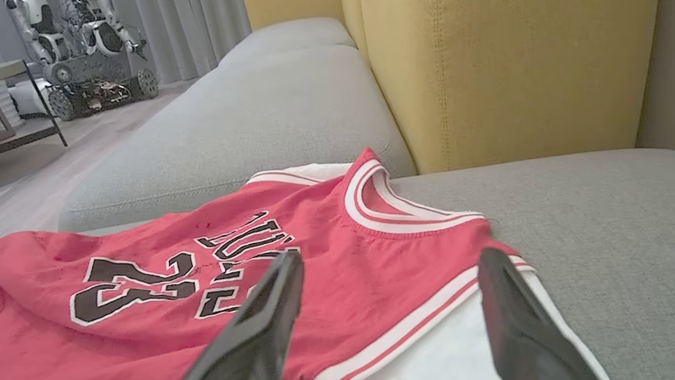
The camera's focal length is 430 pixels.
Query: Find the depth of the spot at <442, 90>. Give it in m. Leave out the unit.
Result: 0.57
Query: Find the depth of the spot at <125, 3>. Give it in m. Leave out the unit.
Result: 3.58
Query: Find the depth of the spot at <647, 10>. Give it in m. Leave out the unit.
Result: 0.51
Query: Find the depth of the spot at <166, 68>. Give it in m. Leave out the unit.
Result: 3.77
